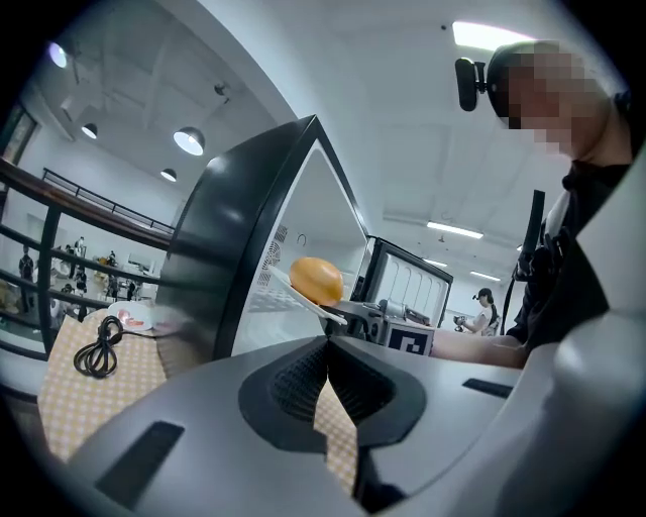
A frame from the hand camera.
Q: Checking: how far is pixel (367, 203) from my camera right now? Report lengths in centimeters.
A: 304.3 cm.
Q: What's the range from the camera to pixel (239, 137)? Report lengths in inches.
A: 81.7 in.
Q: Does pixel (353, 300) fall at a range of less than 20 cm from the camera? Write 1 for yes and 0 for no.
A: 0
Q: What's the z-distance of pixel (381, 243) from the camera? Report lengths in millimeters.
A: 480 mm.
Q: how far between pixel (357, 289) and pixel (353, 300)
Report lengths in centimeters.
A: 3.8 cm.
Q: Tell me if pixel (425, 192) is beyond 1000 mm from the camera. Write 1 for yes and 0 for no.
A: 1
